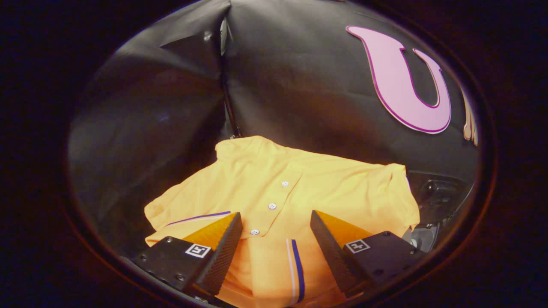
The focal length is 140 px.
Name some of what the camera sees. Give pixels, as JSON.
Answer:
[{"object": "washing machine", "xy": [436, 192]}, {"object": "yellow-orange shirt", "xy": [295, 184]}, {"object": "thin dark pole", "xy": [229, 107]}]

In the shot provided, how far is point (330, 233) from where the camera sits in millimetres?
88

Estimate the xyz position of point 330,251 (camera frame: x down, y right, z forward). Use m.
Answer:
(0.078, 0.039, 0.077)

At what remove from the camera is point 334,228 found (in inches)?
3.70

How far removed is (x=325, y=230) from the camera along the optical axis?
98 mm

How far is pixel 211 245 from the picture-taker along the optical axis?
73 millimetres

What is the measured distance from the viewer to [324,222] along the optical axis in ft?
0.346

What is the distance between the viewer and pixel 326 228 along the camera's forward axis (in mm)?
98

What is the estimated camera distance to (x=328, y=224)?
0.101 m

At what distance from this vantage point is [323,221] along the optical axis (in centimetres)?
10.8
